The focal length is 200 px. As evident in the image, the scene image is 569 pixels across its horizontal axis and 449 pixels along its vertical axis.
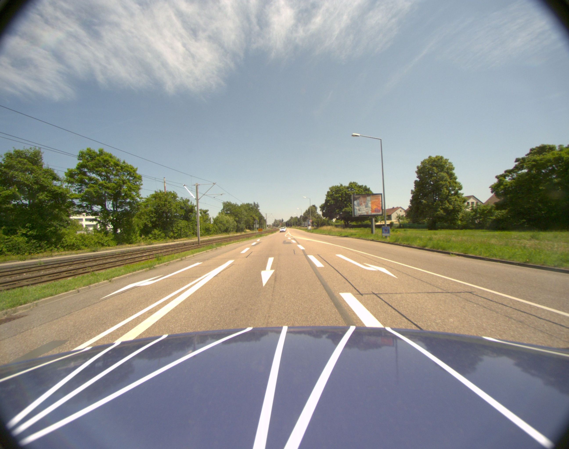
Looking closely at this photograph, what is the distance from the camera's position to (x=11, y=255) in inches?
604

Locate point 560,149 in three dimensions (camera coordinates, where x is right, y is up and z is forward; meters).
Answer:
(31.35, 8.77, 22.75)

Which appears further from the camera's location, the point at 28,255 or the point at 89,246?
the point at 89,246

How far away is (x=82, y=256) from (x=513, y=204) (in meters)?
48.4

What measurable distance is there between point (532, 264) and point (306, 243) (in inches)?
561

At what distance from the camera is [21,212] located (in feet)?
53.5

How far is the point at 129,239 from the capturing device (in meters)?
26.3

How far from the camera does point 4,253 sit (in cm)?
1522

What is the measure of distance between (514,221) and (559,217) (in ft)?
14.3

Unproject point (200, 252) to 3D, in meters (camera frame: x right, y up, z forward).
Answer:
(-6.09, -1.85, 14.35)

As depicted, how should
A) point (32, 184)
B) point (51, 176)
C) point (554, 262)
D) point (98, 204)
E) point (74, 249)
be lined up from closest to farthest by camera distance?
point (554, 262), point (32, 184), point (51, 176), point (74, 249), point (98, 204)

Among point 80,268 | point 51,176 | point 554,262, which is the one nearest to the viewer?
point 554,262

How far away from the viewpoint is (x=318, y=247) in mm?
15650

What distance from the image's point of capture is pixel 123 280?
7.41 m

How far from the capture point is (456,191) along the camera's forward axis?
37893 millimetres

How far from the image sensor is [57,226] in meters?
19.6

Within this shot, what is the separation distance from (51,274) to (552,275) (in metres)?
20.2

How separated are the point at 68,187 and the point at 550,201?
157 ft

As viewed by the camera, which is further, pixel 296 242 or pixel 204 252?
pixel 296 242

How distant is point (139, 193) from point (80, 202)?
5.47m

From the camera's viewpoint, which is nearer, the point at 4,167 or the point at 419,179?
the point at 4,167

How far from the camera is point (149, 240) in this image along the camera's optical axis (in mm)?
30708

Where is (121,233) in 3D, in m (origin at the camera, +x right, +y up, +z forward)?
(-21.25, -0.88, 25.84)
